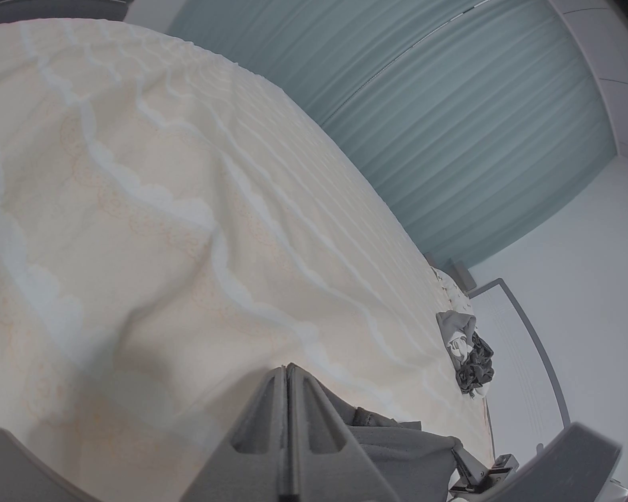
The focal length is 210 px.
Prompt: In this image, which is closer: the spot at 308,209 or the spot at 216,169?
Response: For the spot at 308,209 versus the spot at 216,169, closer to the camera is the spot at 216,169.

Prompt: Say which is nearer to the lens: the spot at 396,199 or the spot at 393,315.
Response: The nearer to the camera, of the spot at 396,199 and the spot at 393,315, is the spot at 393,315.

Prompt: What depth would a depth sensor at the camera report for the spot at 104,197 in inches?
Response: Along the camera's viewing axis, the spot at 104,197 is 2.9in out.

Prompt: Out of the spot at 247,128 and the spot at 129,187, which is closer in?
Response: Comparing the spot at 247,128 and the spot at 129,187, the smaller distance from the camera belongs to the spot at 129,187.

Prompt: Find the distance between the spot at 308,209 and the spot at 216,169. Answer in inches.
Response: Measured point to point, the spot at 308,209 and the spot at 216,169 are 5.1in apart.

